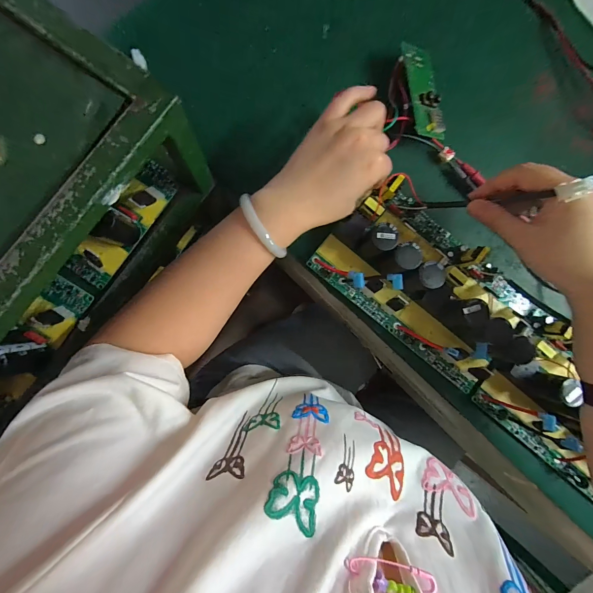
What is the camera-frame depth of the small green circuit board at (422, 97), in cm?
34.7
